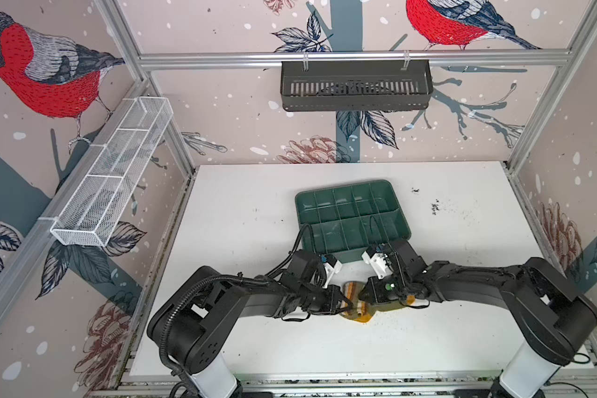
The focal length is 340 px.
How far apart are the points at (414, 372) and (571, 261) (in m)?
0.560
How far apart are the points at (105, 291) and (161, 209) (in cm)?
36.9
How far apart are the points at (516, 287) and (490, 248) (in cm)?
56.0
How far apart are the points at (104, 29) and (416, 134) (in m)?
0.942
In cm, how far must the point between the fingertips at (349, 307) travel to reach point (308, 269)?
19.8
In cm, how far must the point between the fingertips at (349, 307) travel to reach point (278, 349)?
20.3
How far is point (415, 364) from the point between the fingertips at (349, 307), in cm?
20.3
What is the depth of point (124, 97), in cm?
90.4
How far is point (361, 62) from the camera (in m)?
0.929
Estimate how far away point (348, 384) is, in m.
0.801
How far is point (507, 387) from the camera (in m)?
0.635
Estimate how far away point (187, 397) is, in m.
0.755
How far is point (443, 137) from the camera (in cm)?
119.6
